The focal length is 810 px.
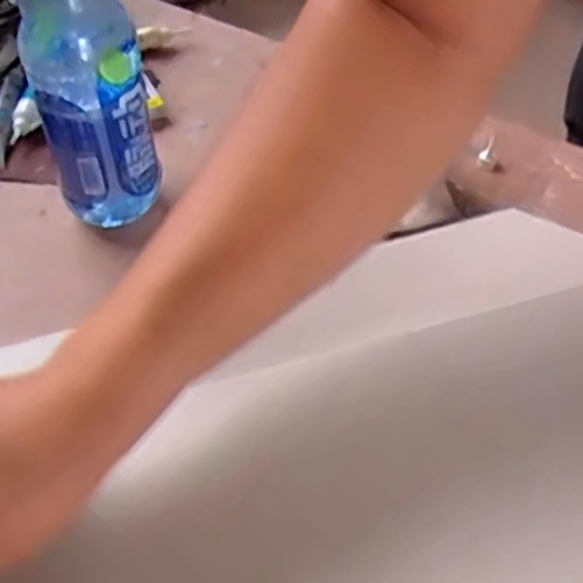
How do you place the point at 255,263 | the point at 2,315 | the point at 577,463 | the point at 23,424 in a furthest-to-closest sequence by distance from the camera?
the point at 2,315 > the point at 577,463 > the point at 255,263 > the point at 23,424

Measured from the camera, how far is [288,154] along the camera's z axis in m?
0.35

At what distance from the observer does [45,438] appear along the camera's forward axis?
1.008 feet

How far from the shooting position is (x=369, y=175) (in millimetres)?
352

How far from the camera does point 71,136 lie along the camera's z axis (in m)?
0.45

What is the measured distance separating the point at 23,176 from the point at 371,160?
0.978 ft

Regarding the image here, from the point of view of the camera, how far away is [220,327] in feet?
1.10

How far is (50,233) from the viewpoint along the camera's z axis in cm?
51.8

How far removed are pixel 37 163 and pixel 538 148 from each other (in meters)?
0.35

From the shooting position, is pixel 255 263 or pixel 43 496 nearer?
pixel 43 496

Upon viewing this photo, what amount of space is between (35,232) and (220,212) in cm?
22.2

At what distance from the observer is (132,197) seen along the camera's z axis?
1.643ft

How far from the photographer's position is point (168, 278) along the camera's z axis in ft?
1.10

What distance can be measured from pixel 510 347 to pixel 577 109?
0.27 metres

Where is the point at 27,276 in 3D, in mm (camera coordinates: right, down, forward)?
(-166, -10, 501)

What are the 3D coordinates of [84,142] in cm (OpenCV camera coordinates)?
(-12.0, -8.6, 45.4)

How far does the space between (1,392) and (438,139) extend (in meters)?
0.21

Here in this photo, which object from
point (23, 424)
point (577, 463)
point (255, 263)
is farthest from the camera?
point (577, 463)

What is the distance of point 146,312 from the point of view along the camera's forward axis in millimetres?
328

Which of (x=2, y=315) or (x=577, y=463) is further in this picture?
(x=2, y=315)

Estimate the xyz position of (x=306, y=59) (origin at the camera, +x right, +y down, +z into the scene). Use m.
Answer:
(0.007, -0.106, 0.362)

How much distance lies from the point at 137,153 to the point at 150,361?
0.649 feet

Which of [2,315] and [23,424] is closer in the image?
[23,424]
